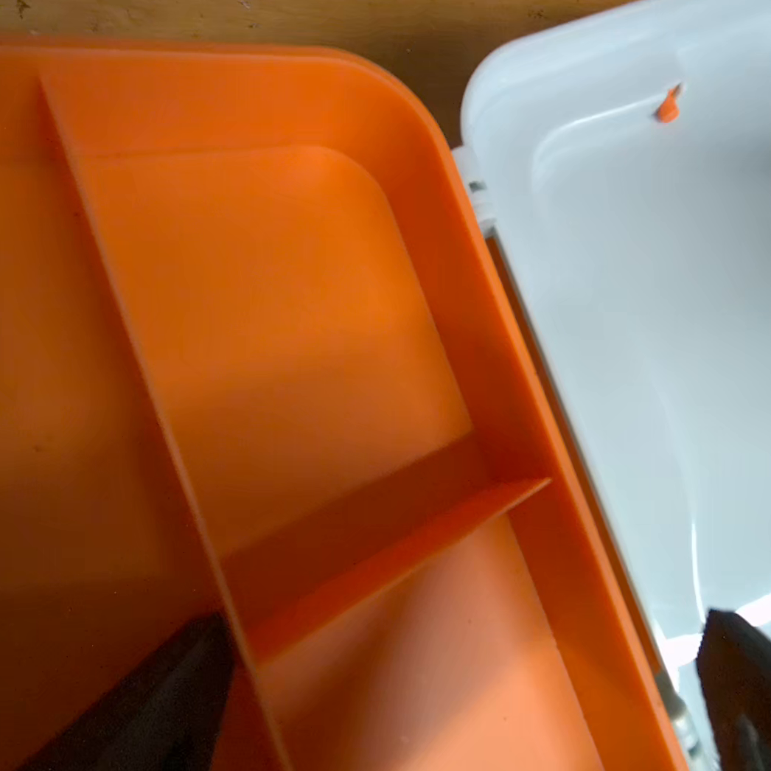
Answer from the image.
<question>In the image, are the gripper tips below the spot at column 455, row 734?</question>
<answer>No</answer>
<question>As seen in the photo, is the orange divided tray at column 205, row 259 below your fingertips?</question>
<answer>No</answer>
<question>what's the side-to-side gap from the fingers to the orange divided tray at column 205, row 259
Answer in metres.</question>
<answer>0.059 m left</answer>
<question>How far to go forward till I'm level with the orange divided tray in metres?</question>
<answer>About 0.051 m</answer>
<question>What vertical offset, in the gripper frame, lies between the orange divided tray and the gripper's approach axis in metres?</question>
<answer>0.055 m up</answer>
